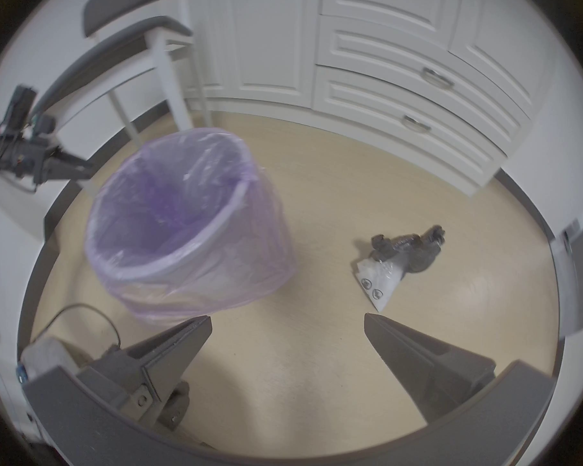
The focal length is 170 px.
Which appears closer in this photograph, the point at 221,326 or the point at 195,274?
the point at 195,274

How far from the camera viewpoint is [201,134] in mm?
205

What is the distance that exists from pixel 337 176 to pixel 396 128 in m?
0.325

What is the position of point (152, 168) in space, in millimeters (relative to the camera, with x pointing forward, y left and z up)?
(209, 223, 105)

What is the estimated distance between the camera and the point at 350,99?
0.498 meters

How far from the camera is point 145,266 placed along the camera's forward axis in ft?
0.356

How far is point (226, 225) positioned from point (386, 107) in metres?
0.673

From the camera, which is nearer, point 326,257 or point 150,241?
point 150,241

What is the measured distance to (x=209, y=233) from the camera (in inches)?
5.00

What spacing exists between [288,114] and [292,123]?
4.8 cm

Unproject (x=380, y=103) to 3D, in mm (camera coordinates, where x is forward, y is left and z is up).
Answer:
(458, -318, 458)

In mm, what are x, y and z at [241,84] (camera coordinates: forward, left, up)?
(580, 219, 675)

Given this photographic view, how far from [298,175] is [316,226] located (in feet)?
0.624

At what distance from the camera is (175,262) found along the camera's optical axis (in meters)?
0.117

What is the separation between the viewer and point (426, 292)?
1.098ft

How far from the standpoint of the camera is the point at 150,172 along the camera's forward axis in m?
0.209

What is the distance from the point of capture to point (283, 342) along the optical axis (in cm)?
28.5

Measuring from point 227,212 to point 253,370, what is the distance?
303mm

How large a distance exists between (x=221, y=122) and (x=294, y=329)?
89.7 centimetres

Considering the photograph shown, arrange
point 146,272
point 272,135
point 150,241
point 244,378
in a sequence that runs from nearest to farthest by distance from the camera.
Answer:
point 146,272, point 150,241, point 244,378, point 272,135

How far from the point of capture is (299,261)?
36.8 centimetres

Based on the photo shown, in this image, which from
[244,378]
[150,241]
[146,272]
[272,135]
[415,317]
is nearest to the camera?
[146,272]

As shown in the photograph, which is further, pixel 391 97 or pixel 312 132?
pixel 312 132
